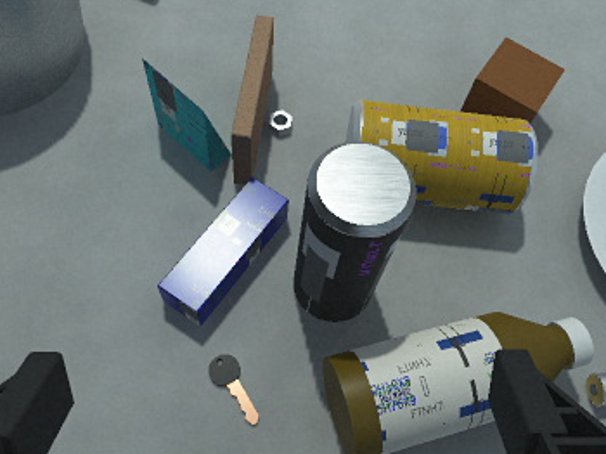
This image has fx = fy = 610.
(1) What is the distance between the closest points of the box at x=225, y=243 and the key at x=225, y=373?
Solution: 0.9 inches
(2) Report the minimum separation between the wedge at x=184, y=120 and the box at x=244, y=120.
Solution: 0.2 inches
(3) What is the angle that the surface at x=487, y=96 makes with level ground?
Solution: 89°
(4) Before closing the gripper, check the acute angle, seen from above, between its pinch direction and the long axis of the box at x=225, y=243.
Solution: 56°
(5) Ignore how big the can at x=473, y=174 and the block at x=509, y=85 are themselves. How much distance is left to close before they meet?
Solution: 0.4 inches
